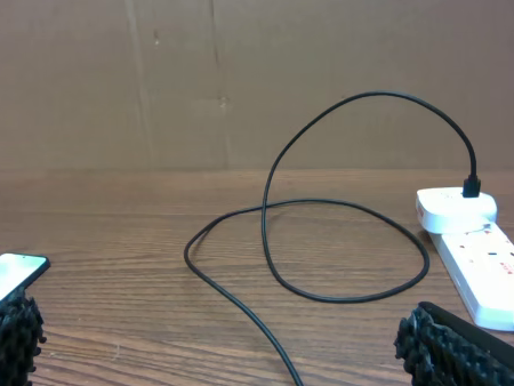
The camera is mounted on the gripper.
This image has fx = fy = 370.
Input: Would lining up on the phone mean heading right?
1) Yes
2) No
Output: 2
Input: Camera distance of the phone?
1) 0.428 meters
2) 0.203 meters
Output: 1
